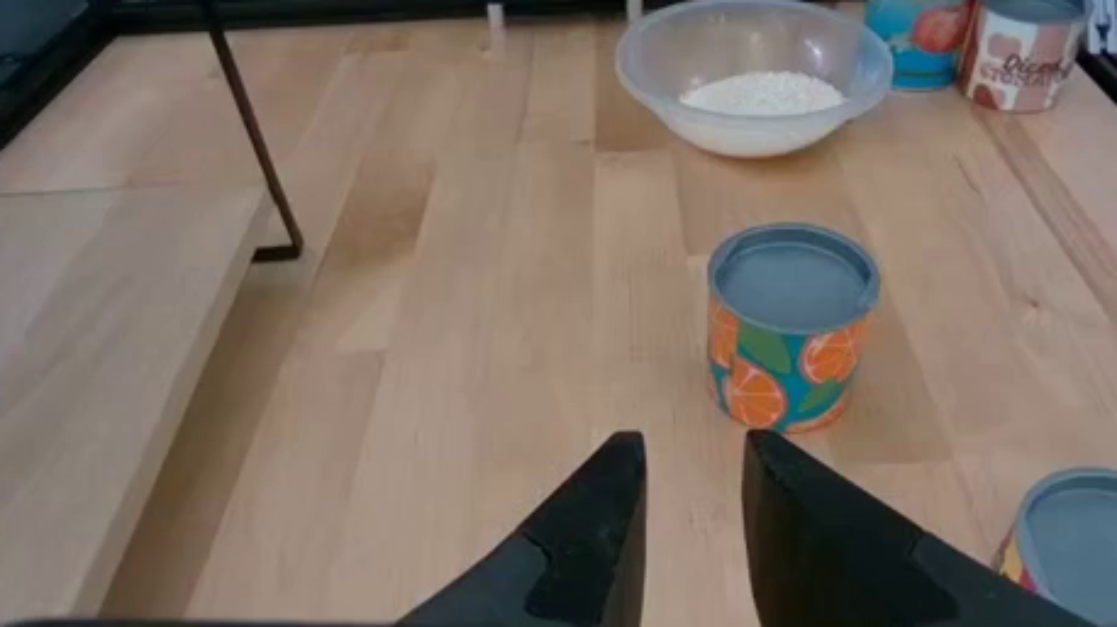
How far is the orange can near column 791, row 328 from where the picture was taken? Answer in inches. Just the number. 11.4
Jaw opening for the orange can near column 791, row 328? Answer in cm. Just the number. 5.6
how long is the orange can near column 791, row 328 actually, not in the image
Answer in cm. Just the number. 8.3
